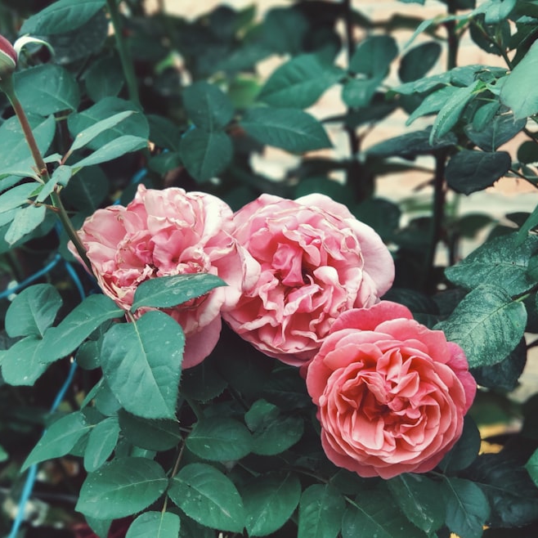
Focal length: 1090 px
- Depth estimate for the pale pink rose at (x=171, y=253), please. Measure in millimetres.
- approximately 586 millimetres
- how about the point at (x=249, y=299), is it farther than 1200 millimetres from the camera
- no
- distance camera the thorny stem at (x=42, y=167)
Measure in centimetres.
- approximately 59.2 centimetres
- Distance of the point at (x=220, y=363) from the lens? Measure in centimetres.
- approximately 61.9 centimetres
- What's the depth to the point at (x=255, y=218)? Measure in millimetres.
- approximately 608 millimetres
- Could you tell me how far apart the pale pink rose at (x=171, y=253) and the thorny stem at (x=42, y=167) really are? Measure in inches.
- approximately 3.3 inches
